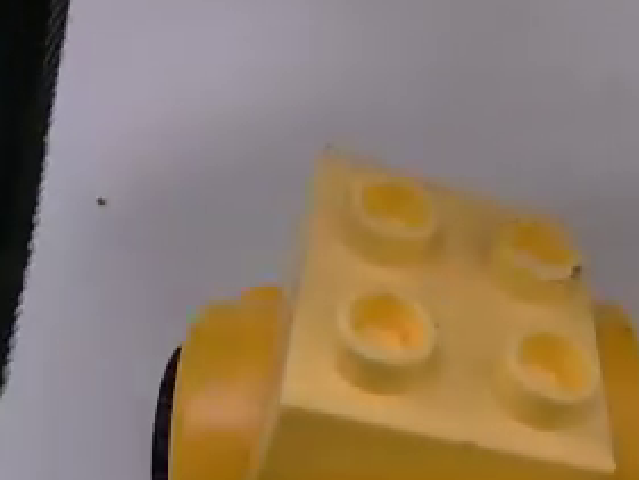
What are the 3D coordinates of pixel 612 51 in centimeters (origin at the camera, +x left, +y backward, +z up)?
(-7.1, -20.9, 4.5)

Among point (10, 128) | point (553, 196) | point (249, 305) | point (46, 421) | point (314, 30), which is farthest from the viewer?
point (314, 30)

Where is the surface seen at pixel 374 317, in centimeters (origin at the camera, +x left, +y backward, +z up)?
(-0.6, -8.9, -0.8)

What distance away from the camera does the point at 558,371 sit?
0.089 m

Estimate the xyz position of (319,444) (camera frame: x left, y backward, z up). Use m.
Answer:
(0.000, -0.082, -0.019)

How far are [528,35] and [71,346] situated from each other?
131 mm

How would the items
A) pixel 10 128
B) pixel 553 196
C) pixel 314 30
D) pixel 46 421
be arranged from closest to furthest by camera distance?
pixel 10 128
pixel 46 421
pixel 553 196
pixel 314 30

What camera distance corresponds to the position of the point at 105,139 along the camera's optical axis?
0.189 meters

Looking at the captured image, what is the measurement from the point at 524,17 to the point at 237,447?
15.9 centimetres

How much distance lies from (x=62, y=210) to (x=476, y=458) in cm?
11.5

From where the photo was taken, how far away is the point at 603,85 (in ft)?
0.651

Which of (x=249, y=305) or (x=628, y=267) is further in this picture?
(x=628, y=267)

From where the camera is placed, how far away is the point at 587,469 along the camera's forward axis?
0.268ft

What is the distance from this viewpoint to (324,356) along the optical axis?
86mm

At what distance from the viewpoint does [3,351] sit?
0.283 feet

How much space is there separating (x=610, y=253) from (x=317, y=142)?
0.210ft

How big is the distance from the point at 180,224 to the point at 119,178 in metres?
0.019

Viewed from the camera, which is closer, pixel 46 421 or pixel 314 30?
pixel 46 421

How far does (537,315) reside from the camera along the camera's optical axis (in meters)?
0.095

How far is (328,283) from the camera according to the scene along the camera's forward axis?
0.093 metres

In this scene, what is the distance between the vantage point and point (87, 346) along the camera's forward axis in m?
0.149

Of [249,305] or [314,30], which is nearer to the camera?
[249,305]
